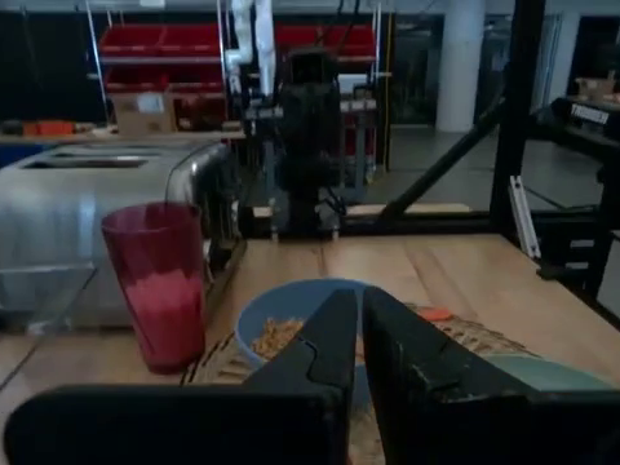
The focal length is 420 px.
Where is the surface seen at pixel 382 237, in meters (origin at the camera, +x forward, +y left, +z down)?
(0.758, -0.133, 0.008)

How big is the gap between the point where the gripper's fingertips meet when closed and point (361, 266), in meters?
0.54

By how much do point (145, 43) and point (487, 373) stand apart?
518.0 centimetres

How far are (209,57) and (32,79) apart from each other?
5.953 feet

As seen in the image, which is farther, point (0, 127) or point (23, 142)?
point (0, 127)

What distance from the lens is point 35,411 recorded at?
0.113 ft

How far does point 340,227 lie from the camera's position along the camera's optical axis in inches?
30.12

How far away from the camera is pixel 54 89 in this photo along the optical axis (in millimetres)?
4459

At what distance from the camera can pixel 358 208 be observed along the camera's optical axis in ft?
2.99

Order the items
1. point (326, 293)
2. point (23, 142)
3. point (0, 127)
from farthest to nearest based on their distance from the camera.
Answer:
1. point (0, 127)
2. point (23, 142)
3. point (326, 293)

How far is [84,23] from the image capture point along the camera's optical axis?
4449 millimetres

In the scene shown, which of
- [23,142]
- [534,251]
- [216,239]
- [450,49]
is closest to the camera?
[216,239]

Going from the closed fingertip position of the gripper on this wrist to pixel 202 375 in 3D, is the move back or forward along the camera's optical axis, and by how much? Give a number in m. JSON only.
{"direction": "forward", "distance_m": 0.305}

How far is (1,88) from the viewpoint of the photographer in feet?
14.24

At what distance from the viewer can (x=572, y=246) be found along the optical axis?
0.77m

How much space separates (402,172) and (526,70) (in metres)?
4.33

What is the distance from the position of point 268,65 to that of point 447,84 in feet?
12.17

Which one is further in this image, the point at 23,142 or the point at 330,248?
the point at 23,142

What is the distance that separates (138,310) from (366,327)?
0.35 m

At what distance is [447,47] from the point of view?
17.674ft

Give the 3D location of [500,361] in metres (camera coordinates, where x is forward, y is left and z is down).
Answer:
(0.370, -0.173, 0.117)

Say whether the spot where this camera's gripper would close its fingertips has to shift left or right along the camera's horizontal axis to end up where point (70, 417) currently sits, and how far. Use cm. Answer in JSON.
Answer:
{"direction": "left", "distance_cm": 3.4}

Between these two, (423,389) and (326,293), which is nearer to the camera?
(423,389)

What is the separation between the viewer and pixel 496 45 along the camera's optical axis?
18.121 ft

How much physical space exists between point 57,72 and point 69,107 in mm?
359

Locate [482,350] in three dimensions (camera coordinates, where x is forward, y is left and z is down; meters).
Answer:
(0.434, -0.183, 0.125)

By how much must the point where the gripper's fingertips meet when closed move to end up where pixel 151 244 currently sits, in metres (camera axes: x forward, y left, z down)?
(0.256, 0.150, -0.009)
